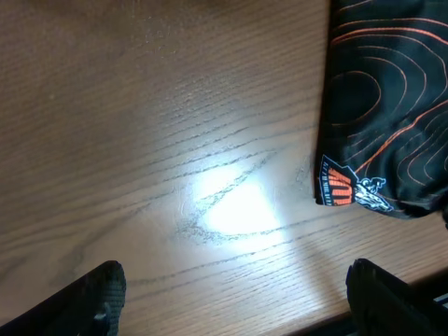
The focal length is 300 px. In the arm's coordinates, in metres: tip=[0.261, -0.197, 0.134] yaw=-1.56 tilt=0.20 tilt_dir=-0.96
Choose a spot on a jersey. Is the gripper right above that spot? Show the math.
Jersey: at (422, 103)
Where the gripper would land: (205, 148)
Error right in the picture ≈ 0.168 m
Error up in the picture ≈ 0.034 m
Picture right, in the arm's axes = (cos(yaw), sin(yaw)) = (cos(-1.56), sin(-1.56)) = (0.011, -1.000)
Picture up, in the arm's axes = (-sin(yaw), cos(yaw)) = (1.000, 0.011)
Move = error right × picture right + error up × picture up = 0.168 × (0.011, -1.000) + 0.034 × (1.000, 0.011) = (0.036, -0.168) m
Target = tip + move = (0.261, -0.197) + (0.036, -0.168) = (0.297, -0.365) m
Distance to move = √(0.036² + (-0.168)²) = 0.172 m
Lined up (within 0.02 m)? 0.172 ≥ 0.02, so no
